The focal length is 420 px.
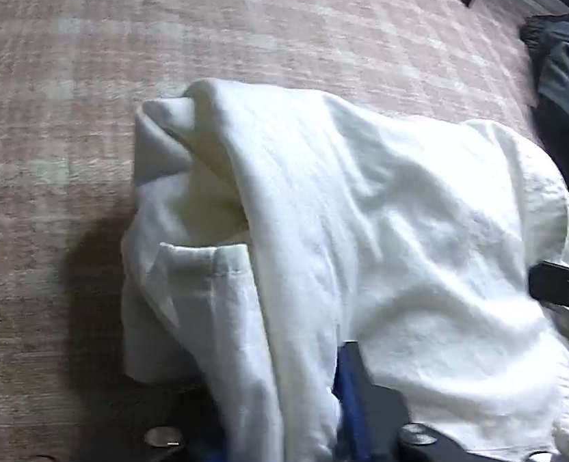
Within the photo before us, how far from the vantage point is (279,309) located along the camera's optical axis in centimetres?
9.2

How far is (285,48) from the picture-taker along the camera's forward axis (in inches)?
7.95

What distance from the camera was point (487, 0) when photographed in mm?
372

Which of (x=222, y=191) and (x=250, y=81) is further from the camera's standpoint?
(x=250, y=81)

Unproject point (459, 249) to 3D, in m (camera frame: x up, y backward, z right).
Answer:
(-0.006, -0.140, 0.062)

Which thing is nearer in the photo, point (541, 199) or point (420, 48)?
point (541, 199)

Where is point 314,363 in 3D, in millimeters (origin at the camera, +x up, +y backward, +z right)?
(-29, -90, 7)

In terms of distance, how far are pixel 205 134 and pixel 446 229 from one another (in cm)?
8.6

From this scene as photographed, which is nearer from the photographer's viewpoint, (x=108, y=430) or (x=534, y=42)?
(x=108, y=430)

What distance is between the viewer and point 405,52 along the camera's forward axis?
9.70 inches

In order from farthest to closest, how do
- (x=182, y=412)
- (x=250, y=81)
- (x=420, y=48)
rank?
1. (x=420, y=48)
2. (x=250, y=81)
3. (x=182, y=412)

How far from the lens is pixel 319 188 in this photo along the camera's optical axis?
11.4 centimetres

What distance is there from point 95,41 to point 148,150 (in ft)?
0.304

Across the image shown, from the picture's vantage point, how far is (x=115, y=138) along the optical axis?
0.147 metres

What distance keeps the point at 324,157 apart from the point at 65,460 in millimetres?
120

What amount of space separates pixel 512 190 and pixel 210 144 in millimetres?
134

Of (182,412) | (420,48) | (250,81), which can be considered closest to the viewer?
(182,412)

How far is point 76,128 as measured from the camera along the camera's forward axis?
0.142 metres

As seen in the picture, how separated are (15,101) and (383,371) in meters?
0.165

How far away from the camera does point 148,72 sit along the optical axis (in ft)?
0.537

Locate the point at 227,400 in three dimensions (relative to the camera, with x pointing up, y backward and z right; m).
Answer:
(-0.036, -0.084, -0.012)

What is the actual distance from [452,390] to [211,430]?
3.23 inches

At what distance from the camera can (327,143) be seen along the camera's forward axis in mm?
124
